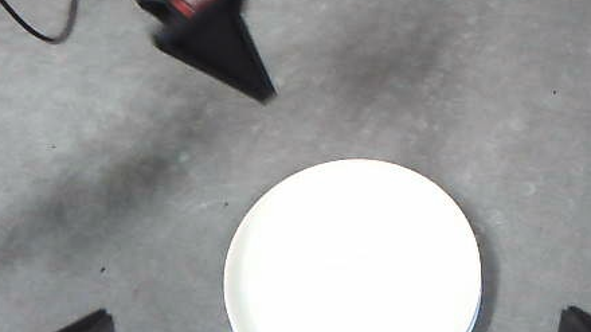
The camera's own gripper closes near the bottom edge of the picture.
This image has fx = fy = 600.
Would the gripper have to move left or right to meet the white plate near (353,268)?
right
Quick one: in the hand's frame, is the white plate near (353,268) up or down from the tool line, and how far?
17.9 centimeters down.
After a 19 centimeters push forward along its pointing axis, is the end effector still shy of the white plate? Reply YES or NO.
YES.
